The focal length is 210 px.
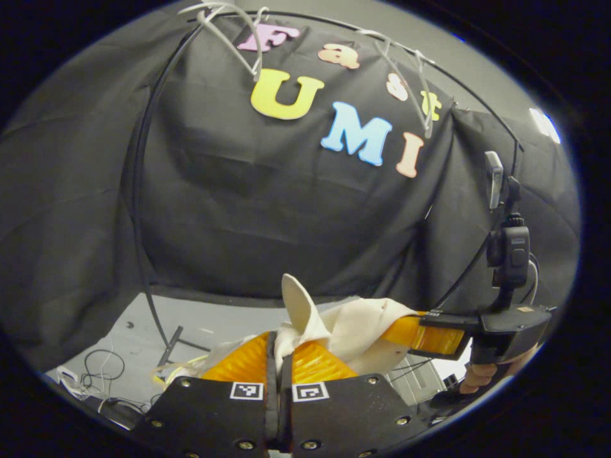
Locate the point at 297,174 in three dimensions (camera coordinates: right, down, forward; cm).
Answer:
(-3.3, -29.4, 93.6)

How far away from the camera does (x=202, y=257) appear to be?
3.295ft

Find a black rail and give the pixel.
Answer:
(139,191)

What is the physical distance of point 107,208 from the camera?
0.588 metres

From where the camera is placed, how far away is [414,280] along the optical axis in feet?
3.860

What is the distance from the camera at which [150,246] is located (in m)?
0.892

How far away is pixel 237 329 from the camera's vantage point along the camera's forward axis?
0.953 meters

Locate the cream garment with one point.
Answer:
(342, 324)

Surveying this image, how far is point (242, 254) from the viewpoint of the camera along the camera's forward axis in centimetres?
106.1

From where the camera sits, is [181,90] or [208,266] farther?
[208,266]

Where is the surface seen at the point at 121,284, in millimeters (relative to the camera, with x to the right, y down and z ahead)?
(-963, 341, 707)

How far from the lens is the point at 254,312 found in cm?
112.5

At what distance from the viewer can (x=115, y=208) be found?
63.6 centimetres

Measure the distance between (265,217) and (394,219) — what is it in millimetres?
798

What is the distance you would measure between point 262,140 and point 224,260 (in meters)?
0.744

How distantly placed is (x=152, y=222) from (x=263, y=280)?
2.479 feet

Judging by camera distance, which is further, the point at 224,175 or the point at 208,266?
the point at 208,266

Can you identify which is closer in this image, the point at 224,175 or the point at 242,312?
the point at 224,175

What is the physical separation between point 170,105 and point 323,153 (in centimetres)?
79.3
